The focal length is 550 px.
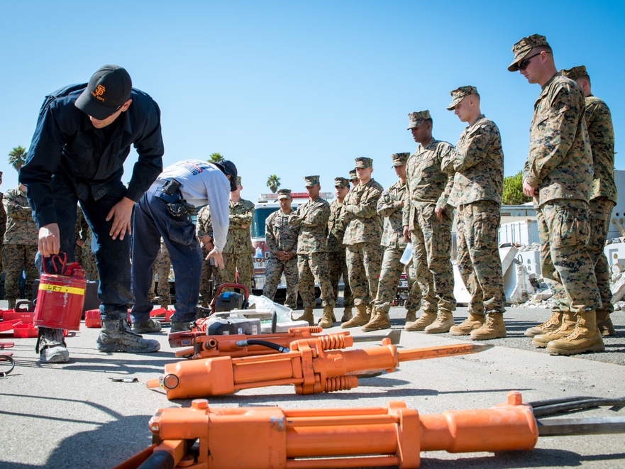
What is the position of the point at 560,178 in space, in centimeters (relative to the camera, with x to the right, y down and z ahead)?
(181, -41, 404)

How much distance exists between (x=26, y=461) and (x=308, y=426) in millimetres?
923

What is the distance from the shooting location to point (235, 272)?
32.5 ft

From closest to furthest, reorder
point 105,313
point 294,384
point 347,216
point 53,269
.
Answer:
point 294,384 → point 53,269 → point 105,313 → point 347,216

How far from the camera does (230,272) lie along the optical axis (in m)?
9.90

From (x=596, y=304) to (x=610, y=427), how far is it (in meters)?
2.41

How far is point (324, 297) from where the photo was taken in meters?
7.79

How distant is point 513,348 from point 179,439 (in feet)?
10.6

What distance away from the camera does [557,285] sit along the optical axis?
4.81 meters

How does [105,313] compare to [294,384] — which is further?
[105,313]

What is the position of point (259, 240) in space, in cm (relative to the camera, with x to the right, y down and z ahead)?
(-132, 16, 1349)

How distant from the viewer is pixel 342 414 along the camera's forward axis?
1.69 m

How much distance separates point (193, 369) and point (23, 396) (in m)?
0.90

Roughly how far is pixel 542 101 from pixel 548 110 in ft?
0.62

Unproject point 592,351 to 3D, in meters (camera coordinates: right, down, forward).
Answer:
(1.94, 0.81, 3.81)

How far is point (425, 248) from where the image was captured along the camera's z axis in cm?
629

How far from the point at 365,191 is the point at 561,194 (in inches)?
156

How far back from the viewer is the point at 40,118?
3.63m

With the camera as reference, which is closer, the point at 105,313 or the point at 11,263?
the point at 105,313

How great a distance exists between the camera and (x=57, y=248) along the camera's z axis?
3.51m

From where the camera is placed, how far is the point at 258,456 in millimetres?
1575

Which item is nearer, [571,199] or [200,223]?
[571,199]

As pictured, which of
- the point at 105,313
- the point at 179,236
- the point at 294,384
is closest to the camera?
the point at 294,384
